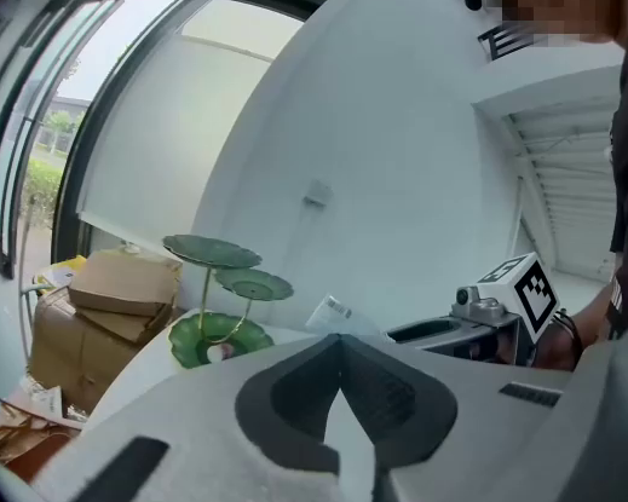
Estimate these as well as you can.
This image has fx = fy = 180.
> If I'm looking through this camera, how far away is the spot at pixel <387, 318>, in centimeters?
87.0
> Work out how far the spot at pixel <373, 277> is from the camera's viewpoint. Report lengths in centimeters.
79.9
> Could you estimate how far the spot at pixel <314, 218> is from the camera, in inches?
26.9
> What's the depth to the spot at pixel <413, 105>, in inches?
27.3
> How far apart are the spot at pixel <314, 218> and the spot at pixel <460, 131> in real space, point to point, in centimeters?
111.2
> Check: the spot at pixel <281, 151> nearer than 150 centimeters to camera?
Yes
